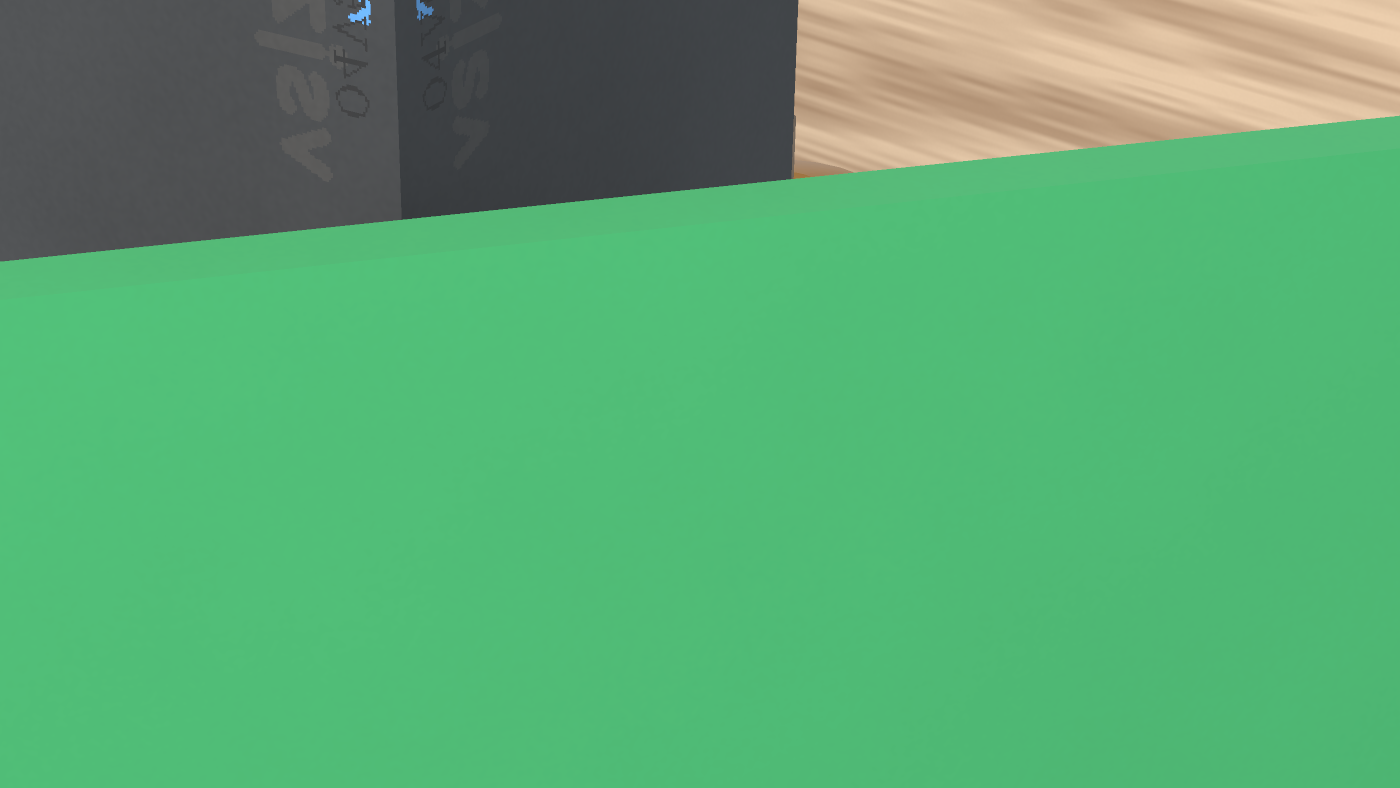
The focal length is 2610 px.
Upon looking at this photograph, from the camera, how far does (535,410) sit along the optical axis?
0.693 ft

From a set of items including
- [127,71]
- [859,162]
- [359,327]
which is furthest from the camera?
[859,162]

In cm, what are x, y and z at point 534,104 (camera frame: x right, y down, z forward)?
(-1.5, -2.5, 22.9)

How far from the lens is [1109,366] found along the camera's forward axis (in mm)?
227

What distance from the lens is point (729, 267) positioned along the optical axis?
211 mm

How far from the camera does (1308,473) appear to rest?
0.785 feet

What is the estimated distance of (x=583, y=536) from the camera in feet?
0.715

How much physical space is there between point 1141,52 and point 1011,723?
1.681 feet

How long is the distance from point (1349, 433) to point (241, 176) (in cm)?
10.2

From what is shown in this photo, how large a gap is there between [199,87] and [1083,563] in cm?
8.9

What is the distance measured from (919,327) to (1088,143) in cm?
54.5

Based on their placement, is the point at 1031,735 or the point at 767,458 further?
the point at 1031,735

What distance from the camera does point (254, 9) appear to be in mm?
215

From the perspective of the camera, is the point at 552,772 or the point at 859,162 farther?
the point at 859,162

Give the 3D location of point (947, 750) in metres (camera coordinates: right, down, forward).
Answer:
(0.023, 0.033, 0.241)

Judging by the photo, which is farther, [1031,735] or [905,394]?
[1031,735]

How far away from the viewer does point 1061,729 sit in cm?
24.4

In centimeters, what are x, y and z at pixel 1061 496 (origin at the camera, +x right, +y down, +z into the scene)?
(3.2, 0.9, 23.2)

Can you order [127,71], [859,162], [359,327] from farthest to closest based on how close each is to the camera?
[859,162] → [127,71] → [359,327]

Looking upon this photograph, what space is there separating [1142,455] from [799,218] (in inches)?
1.69

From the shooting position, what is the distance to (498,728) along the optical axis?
0.734ft

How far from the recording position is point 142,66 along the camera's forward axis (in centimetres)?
22.4

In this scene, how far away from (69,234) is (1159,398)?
9.9 centimetres
